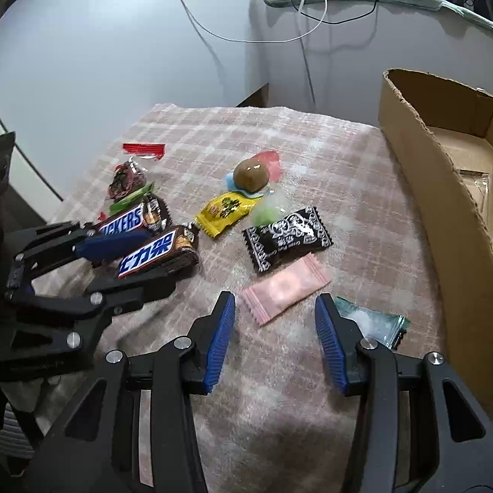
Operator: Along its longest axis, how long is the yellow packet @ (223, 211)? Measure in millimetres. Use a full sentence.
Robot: Taking its longest dimension, the yellow packet @ (223, 211) measures about 38 mm.
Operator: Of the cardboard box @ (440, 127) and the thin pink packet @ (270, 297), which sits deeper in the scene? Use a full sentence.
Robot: As for the cardboard box @ (440, 127) and the thin pink packet @ (270, 297), the farther away is the cardboard box.
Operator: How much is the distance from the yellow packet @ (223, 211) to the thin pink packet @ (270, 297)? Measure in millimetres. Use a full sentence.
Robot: The actual distance between the yellow packet @ (223, 211) and the thin pink packet @ (270, 297) is close to 67 mm.
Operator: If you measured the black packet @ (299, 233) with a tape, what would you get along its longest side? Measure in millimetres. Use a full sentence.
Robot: From one end to the other, the black packet @ (299, 233) is roughly 49 mm.
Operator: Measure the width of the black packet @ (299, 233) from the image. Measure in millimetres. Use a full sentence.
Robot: To grasp the black packet @ (299, 233), the gripper must open about 25 mm.
